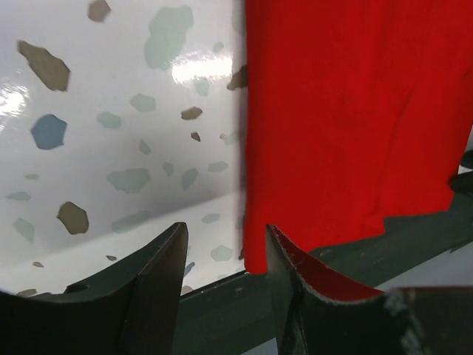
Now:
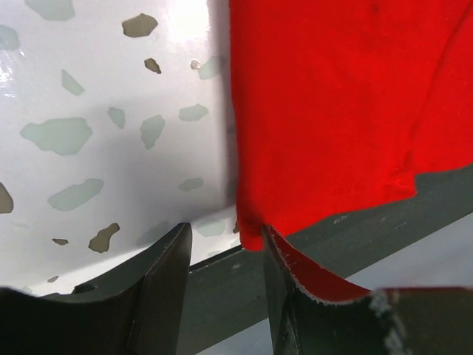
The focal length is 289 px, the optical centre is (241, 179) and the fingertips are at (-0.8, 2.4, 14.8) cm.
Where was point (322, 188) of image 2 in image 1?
[309, 224]
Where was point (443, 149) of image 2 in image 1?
[404, 197]
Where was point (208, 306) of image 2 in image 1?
[213, 325]
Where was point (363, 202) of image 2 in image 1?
[342, 237]
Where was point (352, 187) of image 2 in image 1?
[334, 225]
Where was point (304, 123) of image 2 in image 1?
[295, 175]
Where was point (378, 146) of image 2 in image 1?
[351, 194]
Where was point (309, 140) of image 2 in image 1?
[298, 188]
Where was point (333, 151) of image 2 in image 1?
[317, 197]
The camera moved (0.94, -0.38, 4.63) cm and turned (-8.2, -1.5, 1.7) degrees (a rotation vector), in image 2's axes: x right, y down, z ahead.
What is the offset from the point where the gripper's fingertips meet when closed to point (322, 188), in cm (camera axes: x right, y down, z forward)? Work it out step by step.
Match in image 1: (309, 224)
Lens distortion: small
Corrected for the turn = (309, 224) rotated by (8.2, 1.5, -1.7) degrees = (317, 180)
Shift in y = 180 - 188 = -8 px, too small to triangulate
Depth ≈ 15.7 cm
Right of the camera = (x - centre x) × depth / focal length = (322 - 241) × 15.7 / 289 = 4.4 cm
Down from the camera = (y - centre y) × depth / focal length = (188 - 179) × 15.7 / 289 = 0.5 cm
Offset = (right, down, depth) - fingertips = (4.4, 0.5, 15.7) - (-0.8, 2.4, 14.8) = (5.2, -1.9, 0.9) cm
Between the fingers? no
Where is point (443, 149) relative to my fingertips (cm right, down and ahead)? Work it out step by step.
Match in image 1: (404, 197)
Lens distortion: small
Corrected for the turn = (404, 197) rotated by (8.2, 1.5, -1.7) degrees = (414, 150)
Shift in x = 414 - 443 = -29 px
Pixels from centre = 414 - 241 = 173 px
Depth = (focal length × move right - pixels from centre × move ahead) / shift = (289 × 0.94 - 173 × 4.63) / (-29) = (271.66 - 800.99) / (-29) = -529.33 / (-29) = 18.3 cm
Right of the camera ≈ 13.0 cm
Down from the camera ≈ -2.0 cm
Offset = (right, down, depth) - fingertips = (13.0, -2.0, 18.3) - (-0.8, 2.4, 14.8) = (13.8, -4.4, 3.5) cm
Between the fingers? no
